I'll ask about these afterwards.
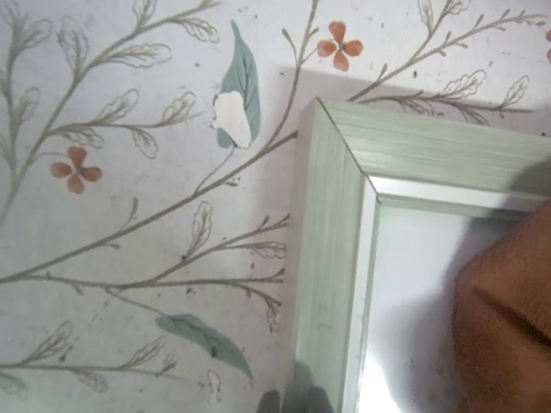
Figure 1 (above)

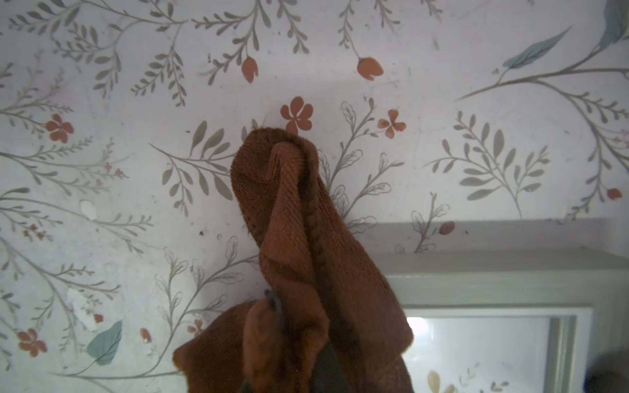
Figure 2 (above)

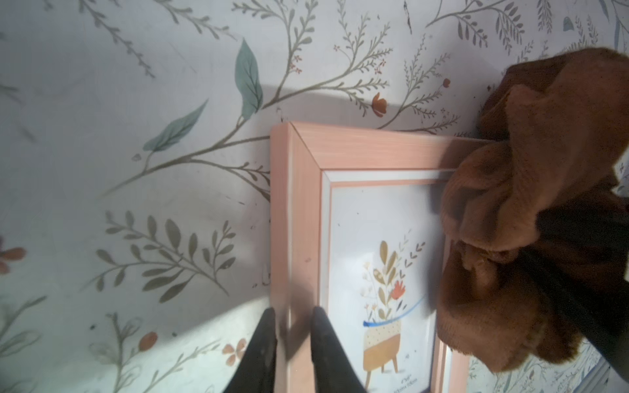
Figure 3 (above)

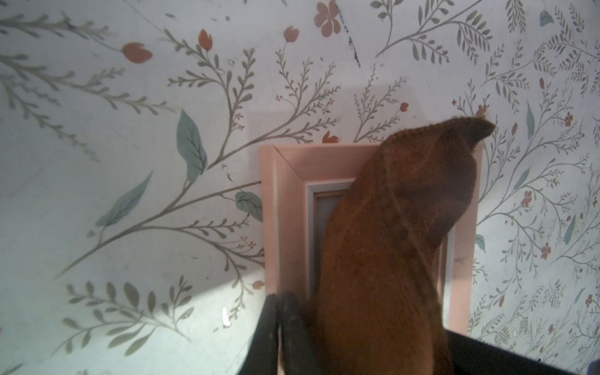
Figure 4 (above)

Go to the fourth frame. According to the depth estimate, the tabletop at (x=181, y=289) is 0.10 meters from the camera.
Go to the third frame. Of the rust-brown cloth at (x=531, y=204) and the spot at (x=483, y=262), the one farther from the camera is the spot at (x=483, y=262).
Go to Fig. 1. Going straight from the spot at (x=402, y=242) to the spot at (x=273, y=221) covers 0.04 meters.
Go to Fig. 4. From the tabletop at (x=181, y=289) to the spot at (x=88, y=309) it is 0.03 meters.
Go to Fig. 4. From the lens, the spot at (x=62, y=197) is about 0.08 meters away.
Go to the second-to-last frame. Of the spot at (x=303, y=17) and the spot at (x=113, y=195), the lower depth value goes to the spot at (x=113, y=195).
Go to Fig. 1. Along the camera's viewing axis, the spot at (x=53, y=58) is 0.10 meters out.
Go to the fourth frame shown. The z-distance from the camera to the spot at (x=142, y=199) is 0.09 meters.
